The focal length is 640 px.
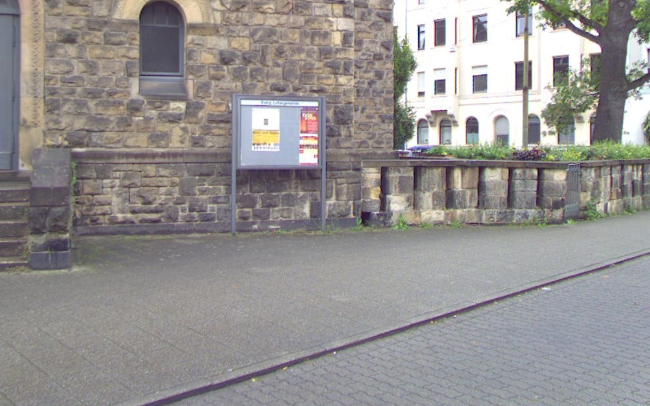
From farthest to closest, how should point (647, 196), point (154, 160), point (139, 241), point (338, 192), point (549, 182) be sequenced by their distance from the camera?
point (647, 196)
point (549, 182)
point (338, 192)
point (154, 160)
point (139, 241)

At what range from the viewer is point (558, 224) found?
11442 mm

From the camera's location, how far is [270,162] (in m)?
9.48

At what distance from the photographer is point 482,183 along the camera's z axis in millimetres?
11283

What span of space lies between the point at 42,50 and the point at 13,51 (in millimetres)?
482

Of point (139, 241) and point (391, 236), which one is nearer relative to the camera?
point (139, 241)

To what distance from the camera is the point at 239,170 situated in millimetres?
9564

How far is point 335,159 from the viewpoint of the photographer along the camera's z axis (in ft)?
33.2

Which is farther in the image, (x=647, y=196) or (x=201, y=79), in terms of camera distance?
(x=647, y=196)

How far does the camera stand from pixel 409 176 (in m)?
10.6

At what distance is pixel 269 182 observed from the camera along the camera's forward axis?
32.0 feet

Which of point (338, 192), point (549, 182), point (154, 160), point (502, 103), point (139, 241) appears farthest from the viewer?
point (502, 103)

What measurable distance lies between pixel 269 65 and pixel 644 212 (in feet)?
28.9

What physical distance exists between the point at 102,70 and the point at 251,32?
7.55 feet

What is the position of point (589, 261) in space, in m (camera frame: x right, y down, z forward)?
(3.22, 0.67, 8.22)

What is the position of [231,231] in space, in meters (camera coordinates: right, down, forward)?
(-1.38, 0.40, 9.43)

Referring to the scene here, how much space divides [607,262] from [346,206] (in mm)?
3765

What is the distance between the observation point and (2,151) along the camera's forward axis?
8676 mm

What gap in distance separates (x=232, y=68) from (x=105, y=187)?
2505 millimetres

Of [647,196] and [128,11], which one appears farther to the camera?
[647,196]

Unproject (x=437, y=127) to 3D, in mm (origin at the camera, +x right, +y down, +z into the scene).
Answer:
(8698, -5745, 50497)

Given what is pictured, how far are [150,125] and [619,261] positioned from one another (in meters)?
6.50

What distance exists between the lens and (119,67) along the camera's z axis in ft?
29.2
